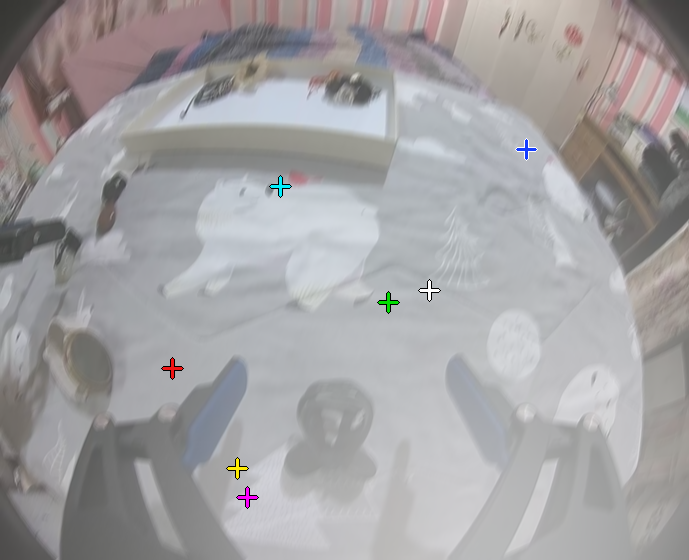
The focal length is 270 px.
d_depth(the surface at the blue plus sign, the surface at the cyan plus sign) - 10.1cm.
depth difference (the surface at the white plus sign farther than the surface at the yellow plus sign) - 6.7cm.
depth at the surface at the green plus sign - 17.3cm.
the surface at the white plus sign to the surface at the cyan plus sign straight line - 14.8cm.
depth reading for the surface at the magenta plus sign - 10.5cm.
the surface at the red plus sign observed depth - 13.6cm.
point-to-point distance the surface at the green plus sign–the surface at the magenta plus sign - 15.2cm.
